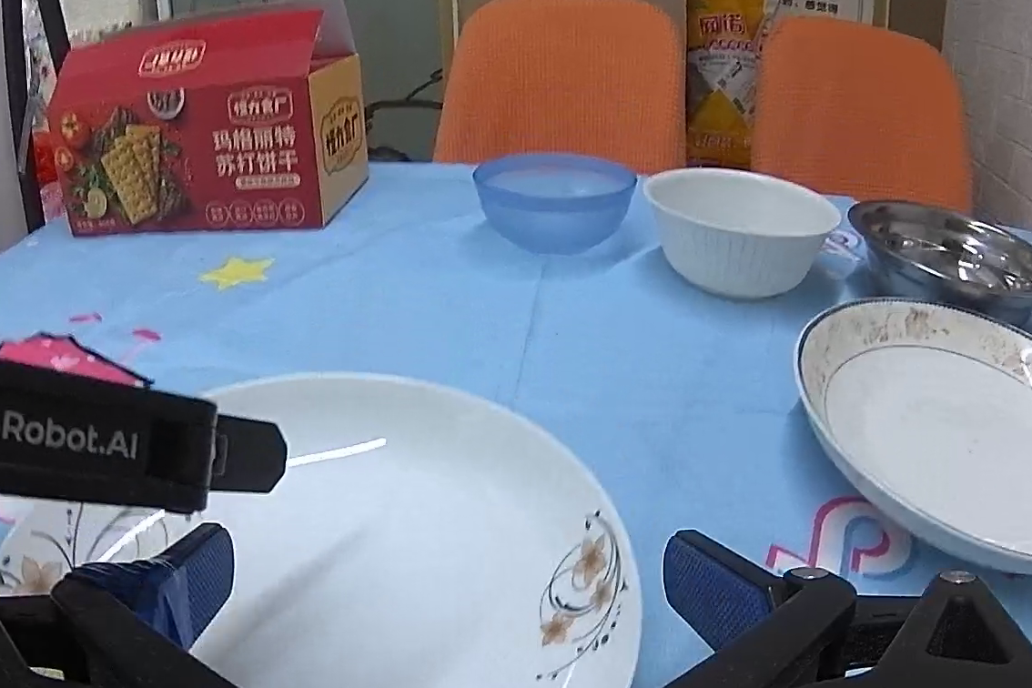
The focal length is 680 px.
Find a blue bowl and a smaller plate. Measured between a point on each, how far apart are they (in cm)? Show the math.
Blue bowl: pixel (554, 201), depth ≈ 36.6 cm
Smaller plate: pixel (976, 430), depth ≈ 23.4 cm
Offset across the image ≈ 21.0 cm
Depth offset = 36.6 − 23.4 = 13.2 cm
Straight-line distance = √(offset across the image² + depth offset²) = √(21.0² + 13.2²) = 24.8 cm
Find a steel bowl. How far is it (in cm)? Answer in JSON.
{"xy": [956, 256], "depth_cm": 33.7}
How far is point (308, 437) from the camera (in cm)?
20.6
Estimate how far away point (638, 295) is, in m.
0.357
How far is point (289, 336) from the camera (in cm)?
33.1
